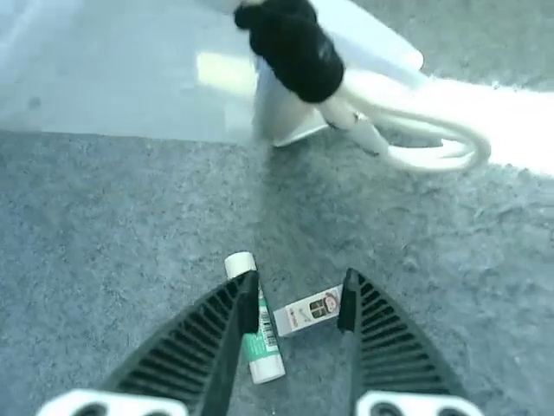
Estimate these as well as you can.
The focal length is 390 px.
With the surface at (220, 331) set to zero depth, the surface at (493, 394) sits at 3.7 inches.
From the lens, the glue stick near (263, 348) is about 9.1 inches away.
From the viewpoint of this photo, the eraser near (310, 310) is 9.0 inches away.
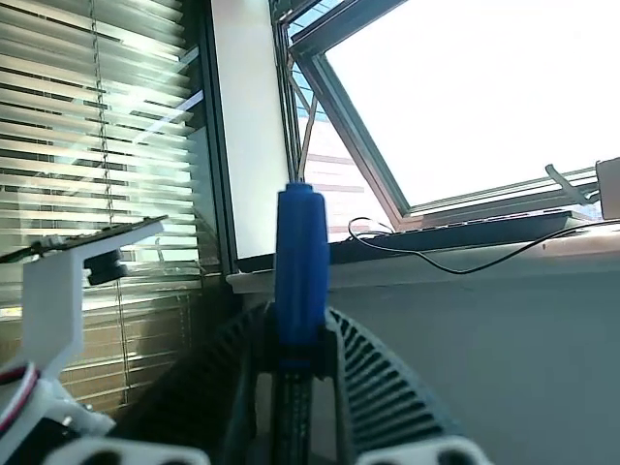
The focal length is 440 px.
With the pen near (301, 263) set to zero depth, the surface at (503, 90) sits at 24.7 inches.
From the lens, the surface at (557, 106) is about 27.7 inches away.
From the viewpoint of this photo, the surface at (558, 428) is 15.7 inches away.
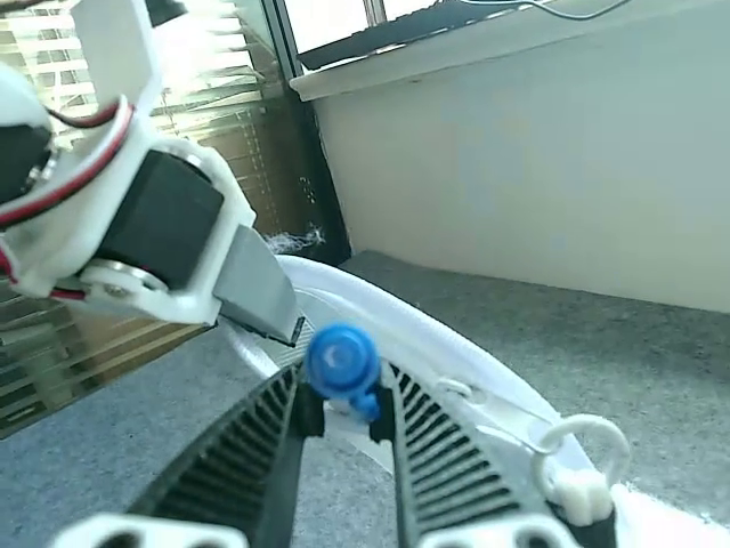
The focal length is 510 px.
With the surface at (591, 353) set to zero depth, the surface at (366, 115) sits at 9.2 inches.
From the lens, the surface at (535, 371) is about 16.6 inches away.
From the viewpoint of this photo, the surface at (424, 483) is 3.4 inches away.
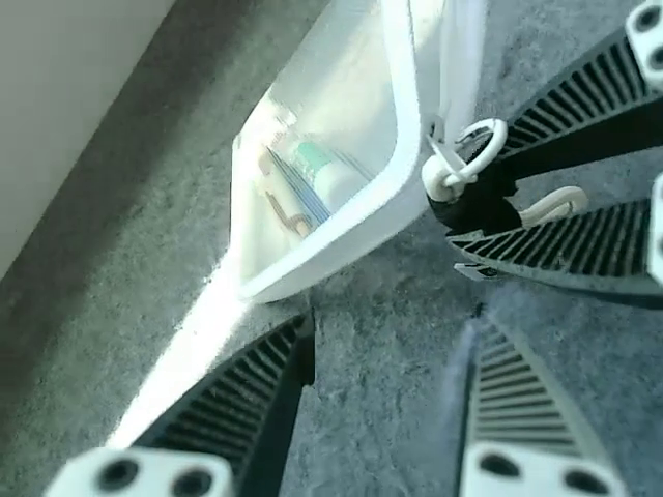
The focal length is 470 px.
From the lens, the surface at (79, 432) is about 13.7 inches away.
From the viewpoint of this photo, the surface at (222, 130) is 14.9 inches away.
